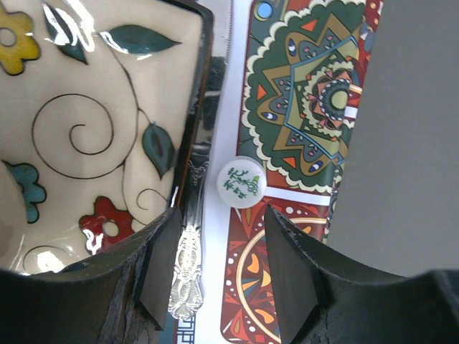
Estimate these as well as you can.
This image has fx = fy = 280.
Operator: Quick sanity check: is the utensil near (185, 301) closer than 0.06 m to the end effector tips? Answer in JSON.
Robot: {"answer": false}
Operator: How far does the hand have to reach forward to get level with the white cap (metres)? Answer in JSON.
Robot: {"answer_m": 0.020}
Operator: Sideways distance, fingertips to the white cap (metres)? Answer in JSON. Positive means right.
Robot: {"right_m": 0.011}
